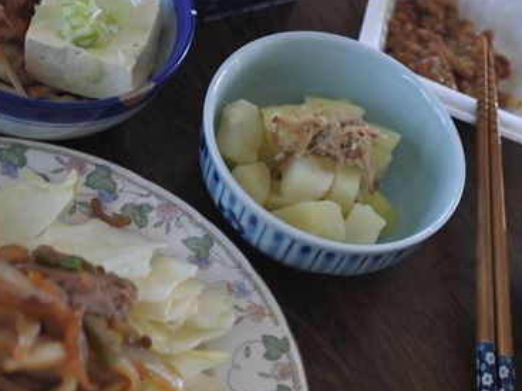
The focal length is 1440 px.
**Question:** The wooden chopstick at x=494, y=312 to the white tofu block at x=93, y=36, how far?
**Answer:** 7.9 inches

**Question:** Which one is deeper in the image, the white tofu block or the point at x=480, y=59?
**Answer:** the point at x=480, y=59

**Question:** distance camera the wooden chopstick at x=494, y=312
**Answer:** 24.0 inches

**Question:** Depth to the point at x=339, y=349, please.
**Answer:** 23.4 inches

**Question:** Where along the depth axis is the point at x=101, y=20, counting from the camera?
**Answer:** 22.9 inches

